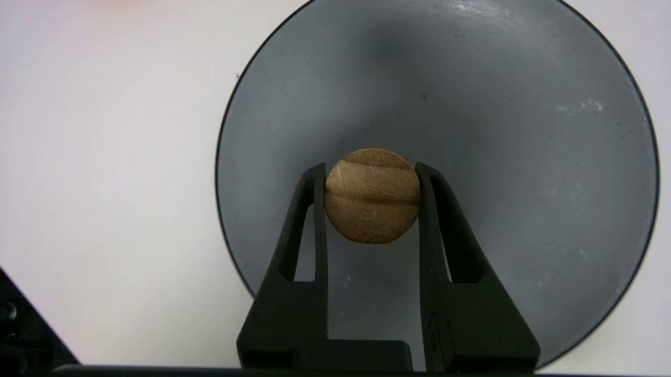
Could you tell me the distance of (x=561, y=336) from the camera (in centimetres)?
17.2

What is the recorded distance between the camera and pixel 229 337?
0.665 feet

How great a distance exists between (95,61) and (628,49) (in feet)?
1.106

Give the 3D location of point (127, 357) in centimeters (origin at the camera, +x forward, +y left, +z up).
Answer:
(20.1, 12.5, -9.8)

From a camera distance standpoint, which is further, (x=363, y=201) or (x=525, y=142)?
(x=525, y=142)

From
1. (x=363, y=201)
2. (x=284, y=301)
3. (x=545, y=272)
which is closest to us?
(x=284, y=301)

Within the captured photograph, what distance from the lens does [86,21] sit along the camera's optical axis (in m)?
0.229

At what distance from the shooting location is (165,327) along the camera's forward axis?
203 millimetres

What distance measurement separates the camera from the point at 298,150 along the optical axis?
204 mm

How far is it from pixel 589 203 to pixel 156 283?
25.3 centimetres

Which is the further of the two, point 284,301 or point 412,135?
point 412,135

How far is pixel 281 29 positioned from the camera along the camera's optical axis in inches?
8.11

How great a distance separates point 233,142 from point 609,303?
8.57 inches

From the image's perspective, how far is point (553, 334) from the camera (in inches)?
6.82

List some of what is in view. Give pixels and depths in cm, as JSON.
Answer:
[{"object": "cylinder", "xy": [372, 196], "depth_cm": 13.3}, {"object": "gray plate", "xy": [550, 184], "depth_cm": 19.2}]

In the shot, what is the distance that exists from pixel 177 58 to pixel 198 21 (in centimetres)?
2.9

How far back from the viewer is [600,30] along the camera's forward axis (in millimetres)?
206

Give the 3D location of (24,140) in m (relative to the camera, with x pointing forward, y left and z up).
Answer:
(0.222, 0.205, 0.035)
